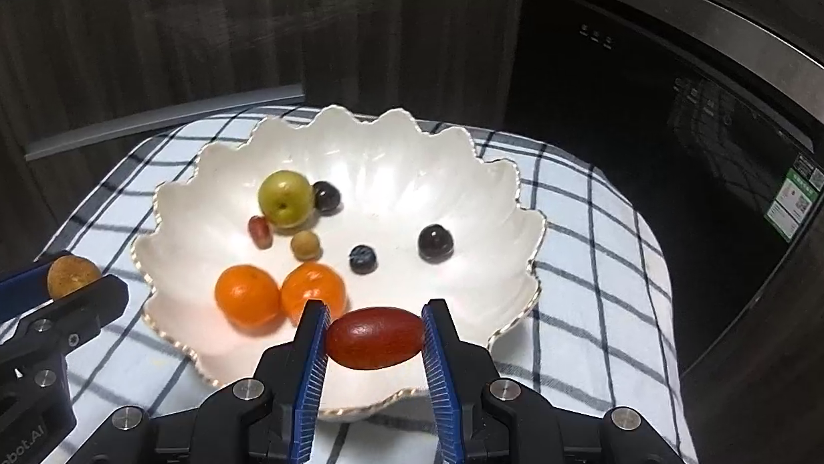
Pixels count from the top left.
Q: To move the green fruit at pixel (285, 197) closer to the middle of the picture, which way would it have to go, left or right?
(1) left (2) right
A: 2
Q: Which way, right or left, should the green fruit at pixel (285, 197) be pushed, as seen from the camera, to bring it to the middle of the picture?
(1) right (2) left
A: 1
